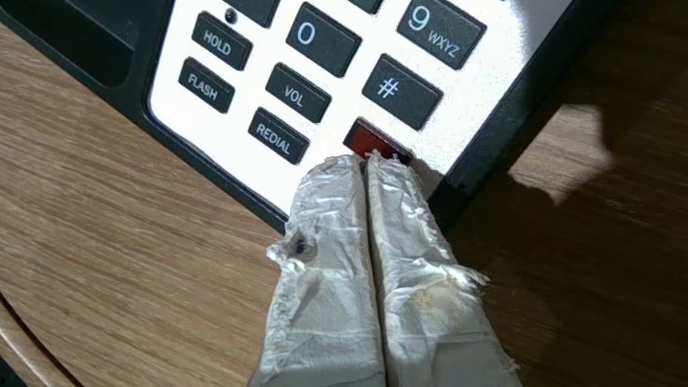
How far is it from the keys at (x=327, y=38) over to the red button at (x=373, y=138)?
Straight line: 22 millimeters.
Work out how much farther the red button at (x=373, y=138) lies from the camera than point (x=396, y=312) does.
34 millimeters behind.
Give me the depth of the keys at (x=327, y=38).
It's about 114 millimeters away.
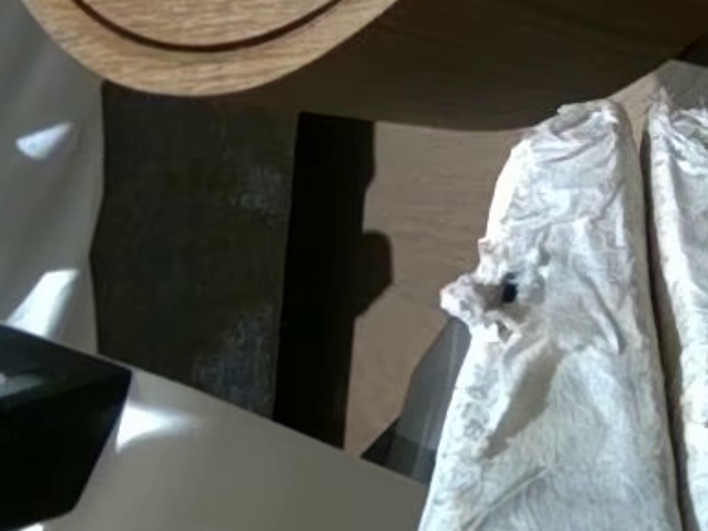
How far is it from point (x=370, y=45) over to point (x=124, y=443)?
Straight line: 145 millimeters.
Work out how much farther point (x=436, y=140) lies from the camera than point (x=370, y=45) does.
773 millimeters behind.
Give me the depth of point (x=271, y=199).
It's about 1105 millimeters away.
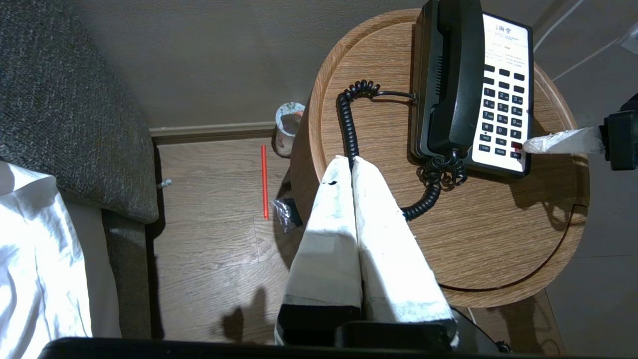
How far is it from point (x=508, y=17) over to the thin red stick at (x=264, y=182)?
Straight line: 728 millimeters.
Work out how much farther the thin red stick at (x=264, y=182) lies from the camera than point (x=121, y=26) does.
481 millimeters behind.
Give me the depth of point (x=184, y=240).
It's about 885 millimeters away.
